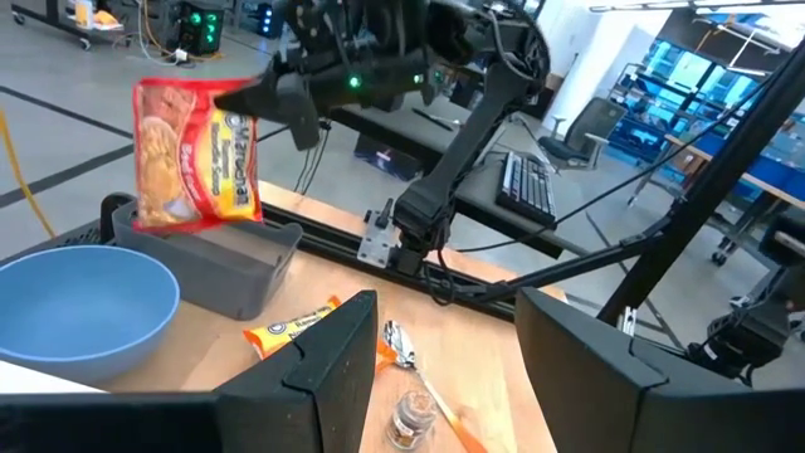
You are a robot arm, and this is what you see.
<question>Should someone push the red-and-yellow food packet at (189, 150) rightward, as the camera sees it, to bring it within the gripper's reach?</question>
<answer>yes</answer>
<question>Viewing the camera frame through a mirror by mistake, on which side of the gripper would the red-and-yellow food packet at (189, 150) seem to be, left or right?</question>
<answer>right</answer>
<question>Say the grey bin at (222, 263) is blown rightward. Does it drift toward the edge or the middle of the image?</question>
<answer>the middle</answer>
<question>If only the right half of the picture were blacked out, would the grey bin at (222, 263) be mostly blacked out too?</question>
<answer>no</answer>
